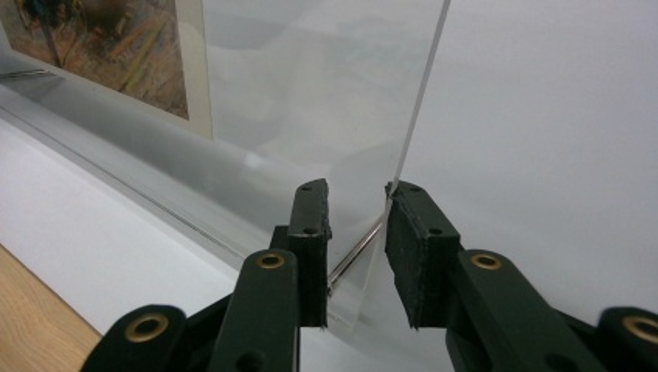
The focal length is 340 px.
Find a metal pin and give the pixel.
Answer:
(357,256)

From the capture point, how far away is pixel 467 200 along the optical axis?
17.1 centimetres

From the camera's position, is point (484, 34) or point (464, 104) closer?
point (464, 104)

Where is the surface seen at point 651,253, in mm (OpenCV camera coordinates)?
(139, 29, 145)

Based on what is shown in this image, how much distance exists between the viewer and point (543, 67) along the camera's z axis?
23.3 centimetres

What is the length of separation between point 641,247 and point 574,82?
4.78 inches

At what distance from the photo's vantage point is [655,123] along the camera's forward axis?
19.1 centimetres

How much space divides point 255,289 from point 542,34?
0.976ft

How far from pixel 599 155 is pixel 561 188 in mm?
35

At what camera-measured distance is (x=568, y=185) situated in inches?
6.72

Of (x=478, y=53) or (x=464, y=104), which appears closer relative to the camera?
(x=464, y=104)

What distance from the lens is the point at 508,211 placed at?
6.48 inches

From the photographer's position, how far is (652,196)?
6.39 inches

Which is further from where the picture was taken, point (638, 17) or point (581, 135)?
point (638, 17)

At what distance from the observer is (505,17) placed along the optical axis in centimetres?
27.8

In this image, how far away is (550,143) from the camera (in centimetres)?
19.0

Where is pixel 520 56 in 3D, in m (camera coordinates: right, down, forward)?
(0.140, -0.094, 0.243)

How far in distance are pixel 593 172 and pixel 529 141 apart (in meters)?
0.034
